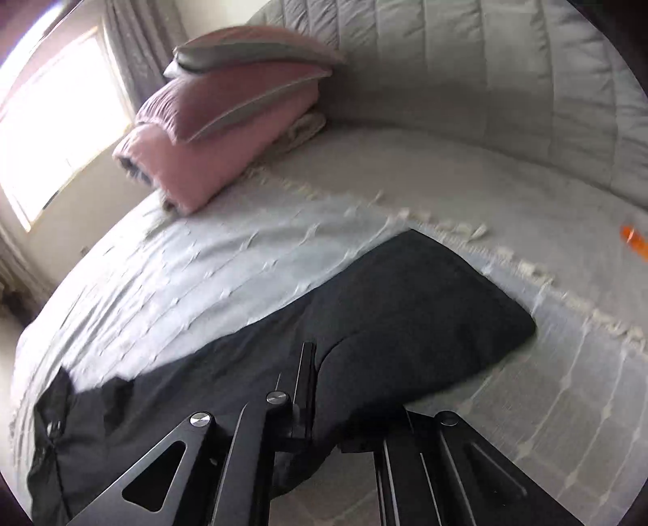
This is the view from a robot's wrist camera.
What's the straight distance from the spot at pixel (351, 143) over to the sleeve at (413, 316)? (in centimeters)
About 56.9 cm
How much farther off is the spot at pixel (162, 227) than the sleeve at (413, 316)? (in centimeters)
About 42.5 cm
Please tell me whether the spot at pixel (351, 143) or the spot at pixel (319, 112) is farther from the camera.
The spot at pixel (319, 112)
